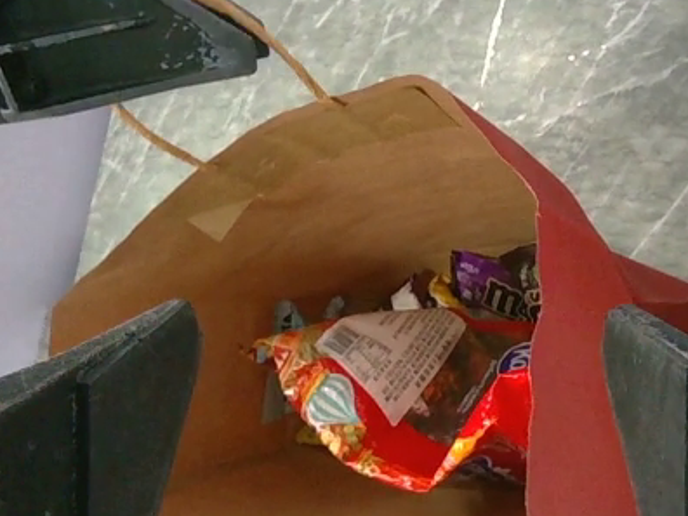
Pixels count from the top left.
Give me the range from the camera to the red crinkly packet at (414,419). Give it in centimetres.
approximately 35.6 cm
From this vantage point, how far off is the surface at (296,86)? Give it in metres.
approximately 0.648 m
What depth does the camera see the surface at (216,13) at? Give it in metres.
approximately 0.253 m
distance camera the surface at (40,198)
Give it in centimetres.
approximately 85.5 cm
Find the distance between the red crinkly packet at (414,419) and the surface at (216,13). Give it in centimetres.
approximately 21.8 cm
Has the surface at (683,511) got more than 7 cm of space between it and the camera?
yes
